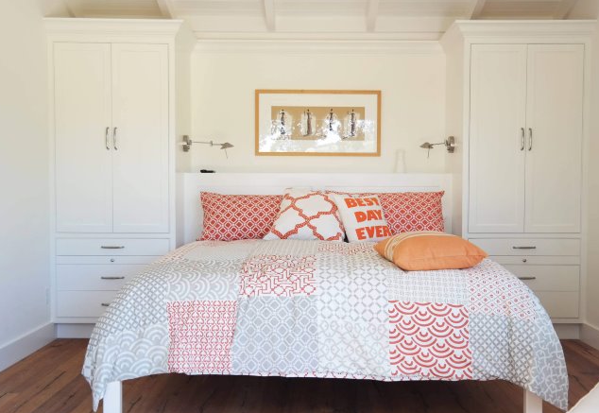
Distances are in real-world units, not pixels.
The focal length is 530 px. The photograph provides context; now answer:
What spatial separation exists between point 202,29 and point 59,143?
1349 millimetres

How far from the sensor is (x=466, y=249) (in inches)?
86.1

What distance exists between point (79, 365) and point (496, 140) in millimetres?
2958

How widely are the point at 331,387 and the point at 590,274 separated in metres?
2.00

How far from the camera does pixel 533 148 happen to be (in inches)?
138

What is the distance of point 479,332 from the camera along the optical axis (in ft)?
6.62

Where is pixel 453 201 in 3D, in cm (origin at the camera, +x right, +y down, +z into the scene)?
(111, -3, 374)

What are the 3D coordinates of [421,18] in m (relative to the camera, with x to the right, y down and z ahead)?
(0.93, -1.43, 3.99)

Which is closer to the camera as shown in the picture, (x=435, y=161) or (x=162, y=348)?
(x=162, y=348)

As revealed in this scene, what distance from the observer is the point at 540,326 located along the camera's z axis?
1.98 metres

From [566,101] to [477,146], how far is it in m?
0.66

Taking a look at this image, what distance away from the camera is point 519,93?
11.5 feet

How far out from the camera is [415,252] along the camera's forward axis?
2162 millimetres

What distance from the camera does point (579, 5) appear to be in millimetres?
3661

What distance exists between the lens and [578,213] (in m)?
3.48

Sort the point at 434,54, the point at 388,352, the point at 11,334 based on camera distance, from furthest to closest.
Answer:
1. the point at 434,54
2. the point at 11,334
3. the point at 388,352

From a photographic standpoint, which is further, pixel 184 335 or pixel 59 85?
pixel 59 85

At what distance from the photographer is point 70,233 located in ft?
11.8

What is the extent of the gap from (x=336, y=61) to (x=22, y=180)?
2.34 m

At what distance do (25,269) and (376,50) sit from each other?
2.87m

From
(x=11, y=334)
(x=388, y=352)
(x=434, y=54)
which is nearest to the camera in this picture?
(x=388, y=352)

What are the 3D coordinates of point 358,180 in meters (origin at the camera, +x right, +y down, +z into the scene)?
(0.43, -0.18, 3.80)

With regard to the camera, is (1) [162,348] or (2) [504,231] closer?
(1) [162,348]
